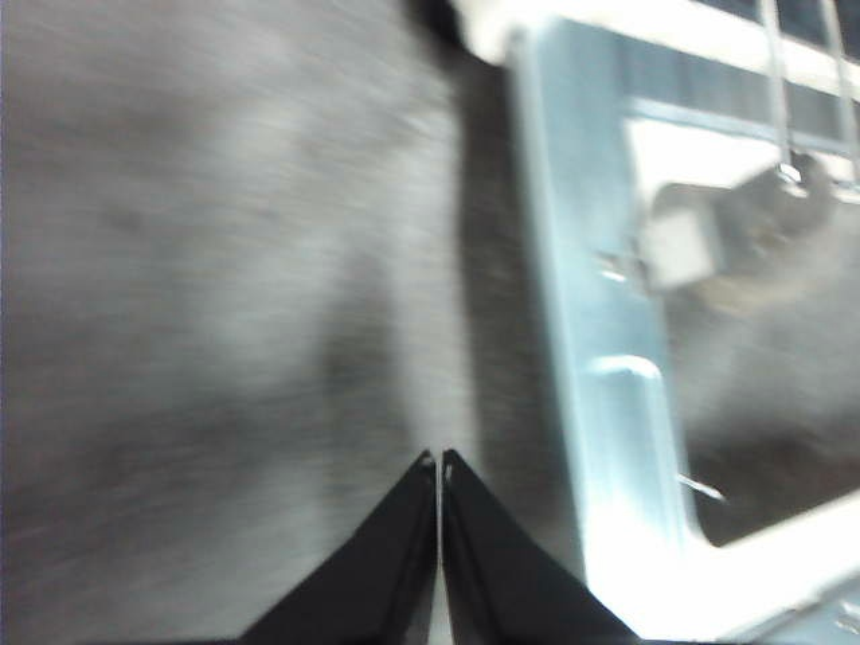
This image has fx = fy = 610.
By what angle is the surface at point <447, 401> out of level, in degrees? 0
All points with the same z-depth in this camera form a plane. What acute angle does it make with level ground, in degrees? 30
